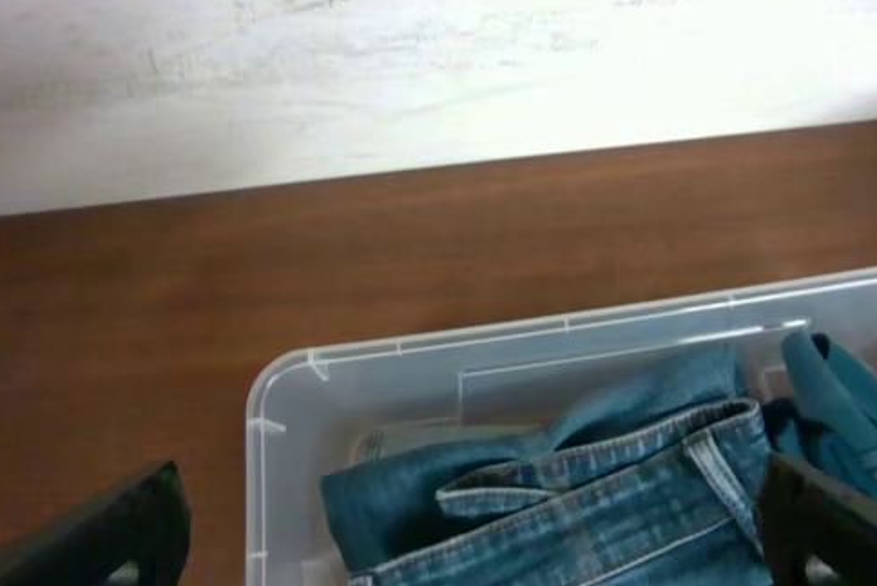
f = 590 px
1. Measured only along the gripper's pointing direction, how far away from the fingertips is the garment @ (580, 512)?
Still 4.9 inches.
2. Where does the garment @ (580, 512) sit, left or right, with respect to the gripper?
Right!
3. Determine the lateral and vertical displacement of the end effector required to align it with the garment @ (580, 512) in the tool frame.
Move 1.9 inches to the right and 5.6 inches down.
